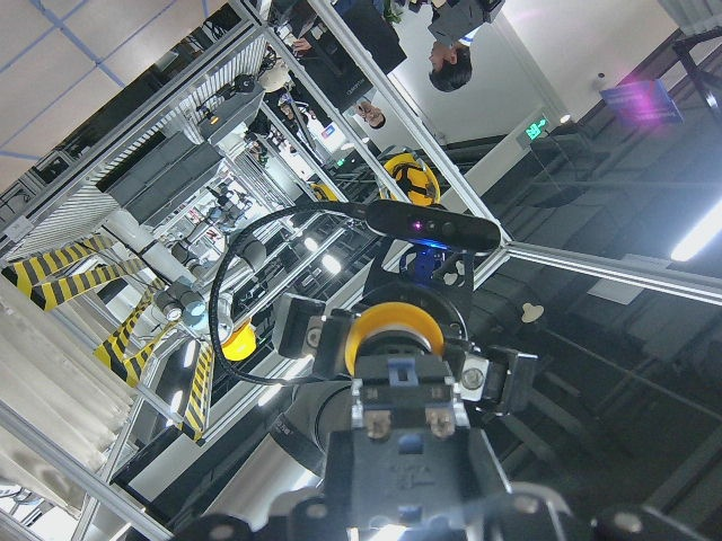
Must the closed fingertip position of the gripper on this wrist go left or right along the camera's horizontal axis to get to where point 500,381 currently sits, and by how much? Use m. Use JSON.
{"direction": "right", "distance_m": 0.047}

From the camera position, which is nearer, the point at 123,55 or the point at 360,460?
the point at 360,460

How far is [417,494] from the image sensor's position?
4.96 inches

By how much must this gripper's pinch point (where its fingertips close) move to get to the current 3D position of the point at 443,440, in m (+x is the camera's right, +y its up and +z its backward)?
(0.008, 0.015, 0.027)

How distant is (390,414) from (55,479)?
2.501 m

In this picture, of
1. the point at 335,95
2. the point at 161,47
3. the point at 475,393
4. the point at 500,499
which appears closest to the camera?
the point at 500,499

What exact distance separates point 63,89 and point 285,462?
2.564ft

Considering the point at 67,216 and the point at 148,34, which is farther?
the point at 67,216

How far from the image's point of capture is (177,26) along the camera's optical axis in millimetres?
1078

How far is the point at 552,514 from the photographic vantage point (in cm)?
10.6

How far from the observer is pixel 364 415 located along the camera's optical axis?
0.137 meters

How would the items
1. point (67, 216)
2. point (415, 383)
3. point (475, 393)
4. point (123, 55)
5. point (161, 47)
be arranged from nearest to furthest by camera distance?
point (415, 383), point (475, 393), point (123, 55), point (161, 47), point (67, 216)

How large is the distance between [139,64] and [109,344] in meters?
1.182

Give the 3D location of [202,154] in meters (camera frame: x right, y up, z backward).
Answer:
(-0.597, 0.435, -1.933)

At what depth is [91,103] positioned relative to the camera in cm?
108.5

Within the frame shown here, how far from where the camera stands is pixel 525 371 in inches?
9.42

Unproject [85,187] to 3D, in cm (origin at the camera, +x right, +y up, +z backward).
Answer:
(-93.1, 28.4, -174.5)

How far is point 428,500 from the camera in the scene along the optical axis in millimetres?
126

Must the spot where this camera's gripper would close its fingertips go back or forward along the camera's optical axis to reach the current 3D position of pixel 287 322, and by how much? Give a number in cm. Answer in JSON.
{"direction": "forward", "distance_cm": 8.3}

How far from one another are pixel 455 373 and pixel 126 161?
1954mm

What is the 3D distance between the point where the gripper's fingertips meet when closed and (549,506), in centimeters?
5.8

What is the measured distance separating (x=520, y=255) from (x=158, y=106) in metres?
1.211

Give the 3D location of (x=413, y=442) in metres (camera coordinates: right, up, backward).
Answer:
(0.012, -0.043, -0.132)

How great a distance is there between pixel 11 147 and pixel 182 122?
105.2 cm

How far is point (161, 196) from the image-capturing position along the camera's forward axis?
1925mm

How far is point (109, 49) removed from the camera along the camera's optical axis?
0.915m
